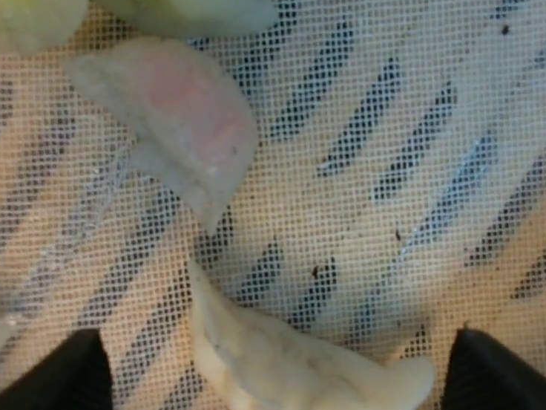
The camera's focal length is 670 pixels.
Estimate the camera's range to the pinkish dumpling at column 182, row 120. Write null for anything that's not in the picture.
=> 131 mm.
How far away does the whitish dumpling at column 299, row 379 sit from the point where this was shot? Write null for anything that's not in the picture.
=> 138 mm.
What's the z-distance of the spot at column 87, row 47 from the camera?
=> 137 mm.
